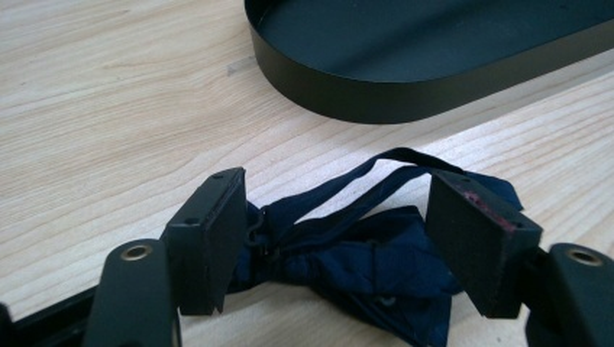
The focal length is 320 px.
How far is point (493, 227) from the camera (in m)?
0.069
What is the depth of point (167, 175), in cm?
15.6
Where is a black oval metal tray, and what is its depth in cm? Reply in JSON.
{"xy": [404, 93], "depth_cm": 14.8}
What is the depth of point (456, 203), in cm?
8.1
